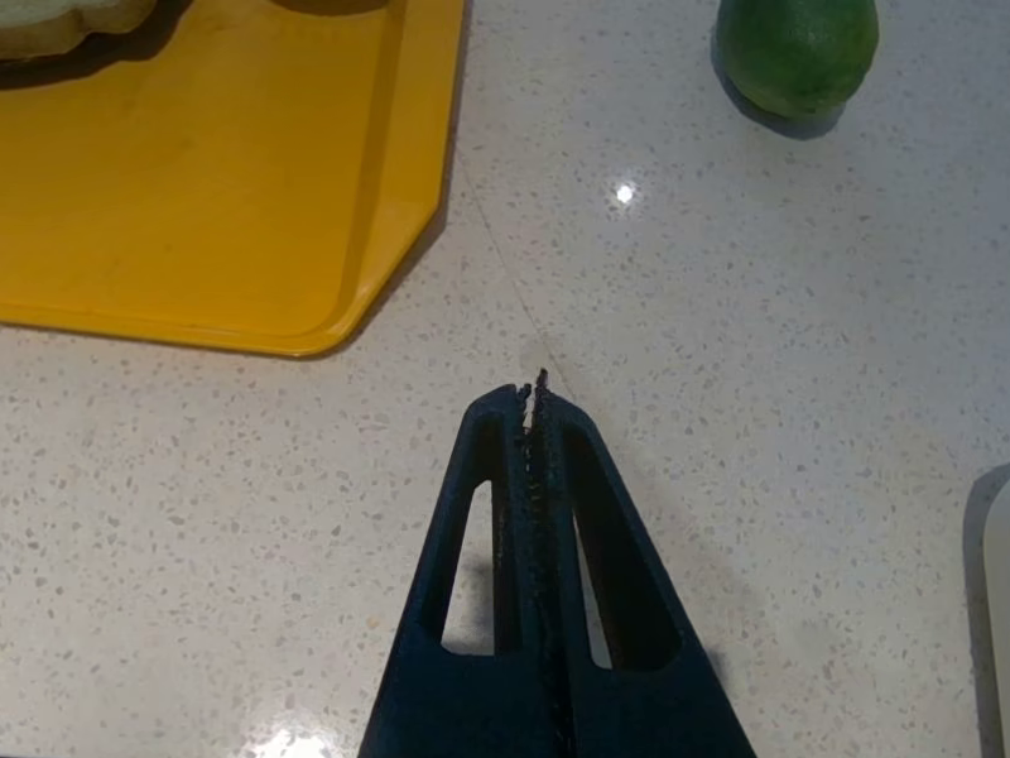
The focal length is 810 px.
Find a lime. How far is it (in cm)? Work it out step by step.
Position in the image: (798, 46)
Edge pixels: (721, 59), (871, 59)
Apparent size = 871 − 721 = 150 px
Actual size ≈ 5.9 cm
Depth = focal length × actual size / apparent size = 810 × 5.9 / 150 = 31.9 cm
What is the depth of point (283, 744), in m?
0.286
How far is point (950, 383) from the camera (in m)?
0.336
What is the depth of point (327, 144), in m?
0.348
